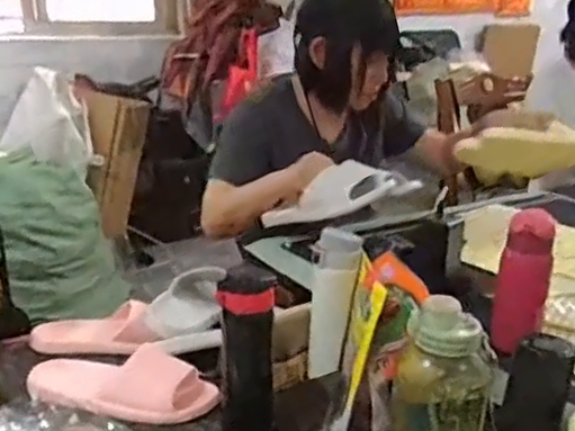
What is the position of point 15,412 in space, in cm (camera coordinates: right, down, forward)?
(-34.1, 24.9, 91.2)

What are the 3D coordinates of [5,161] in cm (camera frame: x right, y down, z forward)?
(-82.9, -15.2, 222.8)

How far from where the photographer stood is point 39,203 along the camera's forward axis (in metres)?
2.178

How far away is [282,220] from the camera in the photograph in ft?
4.494

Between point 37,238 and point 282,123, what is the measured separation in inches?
31.50

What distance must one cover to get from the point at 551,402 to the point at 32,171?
177.1cm

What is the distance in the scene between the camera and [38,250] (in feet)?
7.191

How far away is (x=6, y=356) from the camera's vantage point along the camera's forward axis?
3.509 feet

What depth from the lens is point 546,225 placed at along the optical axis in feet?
2.918

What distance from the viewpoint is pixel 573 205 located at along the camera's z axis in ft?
5.365

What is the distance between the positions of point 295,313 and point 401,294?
17.7cm

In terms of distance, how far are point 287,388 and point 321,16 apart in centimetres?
76.4

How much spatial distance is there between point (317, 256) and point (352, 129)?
69.5cm

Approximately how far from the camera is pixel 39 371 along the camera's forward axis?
1005mm

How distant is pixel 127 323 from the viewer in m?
1.117

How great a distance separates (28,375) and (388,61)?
3.026 ft

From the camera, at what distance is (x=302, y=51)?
151.1 cm

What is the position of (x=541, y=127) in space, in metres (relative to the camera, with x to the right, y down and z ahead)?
(0.543, -0.185, 1.547)
